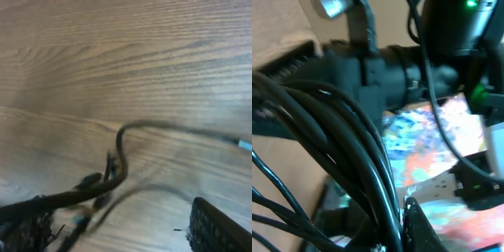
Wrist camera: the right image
The depth of the spot at pixel column 322, row 190 is 64 cm.
Measured point to point, the spot at pixel column 502, row 229 and the spot at pixel column 474, row 147 are 74 cm apart.
Out of the spot at pixel column 502, row 229 and the spot at pixel column 414, row 205, the one further from the camera is the spot at pixel column 502, row 229.
The camera sees the spot at pixel column 346, row 172 at a depth of 8 cm.
